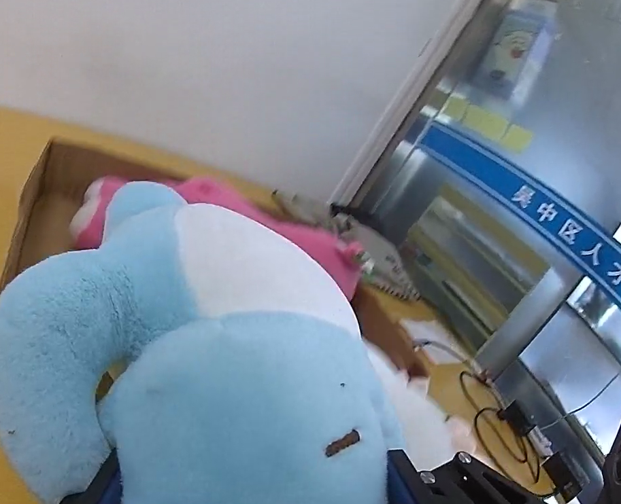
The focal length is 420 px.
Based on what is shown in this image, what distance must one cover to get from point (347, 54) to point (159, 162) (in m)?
0.564

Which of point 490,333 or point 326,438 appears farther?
point 490,333

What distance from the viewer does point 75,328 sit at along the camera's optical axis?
0.299ft

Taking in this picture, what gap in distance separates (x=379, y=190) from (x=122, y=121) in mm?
765

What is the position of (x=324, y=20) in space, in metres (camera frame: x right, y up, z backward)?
(0.052, 0.593, -0.950)

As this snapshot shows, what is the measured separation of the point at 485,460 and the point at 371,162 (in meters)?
0.923

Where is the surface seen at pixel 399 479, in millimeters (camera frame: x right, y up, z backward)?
(24, -56, -93)

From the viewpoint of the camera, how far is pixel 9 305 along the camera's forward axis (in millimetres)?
85

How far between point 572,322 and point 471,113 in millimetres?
643

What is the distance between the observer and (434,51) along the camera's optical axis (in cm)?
112.8

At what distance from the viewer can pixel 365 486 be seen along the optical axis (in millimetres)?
91

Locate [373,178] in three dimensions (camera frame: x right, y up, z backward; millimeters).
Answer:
(194, 227, -1267)

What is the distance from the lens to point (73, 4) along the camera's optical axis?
67.3 centimetres

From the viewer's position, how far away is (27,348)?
0.083 metres

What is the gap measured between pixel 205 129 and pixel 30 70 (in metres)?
0.447

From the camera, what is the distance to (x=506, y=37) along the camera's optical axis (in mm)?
1069

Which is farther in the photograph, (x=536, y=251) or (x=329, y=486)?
(x=536, y=251)

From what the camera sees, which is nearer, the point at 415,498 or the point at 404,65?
the point at 415,498

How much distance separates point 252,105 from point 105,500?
3.356 feet

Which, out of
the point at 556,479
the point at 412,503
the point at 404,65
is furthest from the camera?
the point at 404,65

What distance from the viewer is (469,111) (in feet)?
3.697

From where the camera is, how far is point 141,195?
0.492ft

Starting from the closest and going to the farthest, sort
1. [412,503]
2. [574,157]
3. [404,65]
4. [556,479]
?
[412,503] < [556,479] < [574,157] < [404,65]
